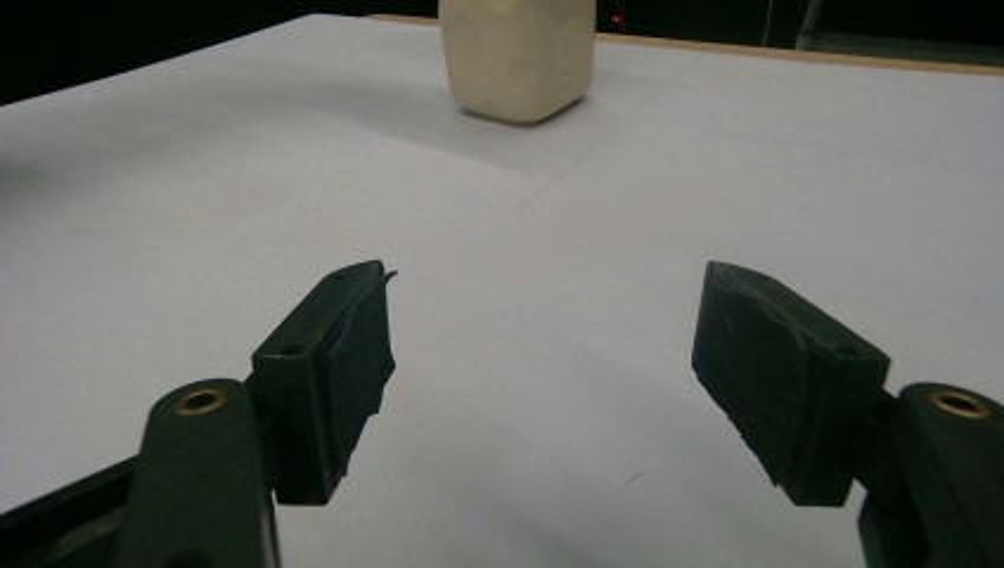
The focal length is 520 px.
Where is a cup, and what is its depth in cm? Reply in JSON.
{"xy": [517, 57], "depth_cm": 29.9}
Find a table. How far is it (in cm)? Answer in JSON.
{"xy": [533, 214], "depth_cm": 25.1}
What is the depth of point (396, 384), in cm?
17.5
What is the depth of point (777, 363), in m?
0.08
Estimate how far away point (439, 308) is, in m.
0.20
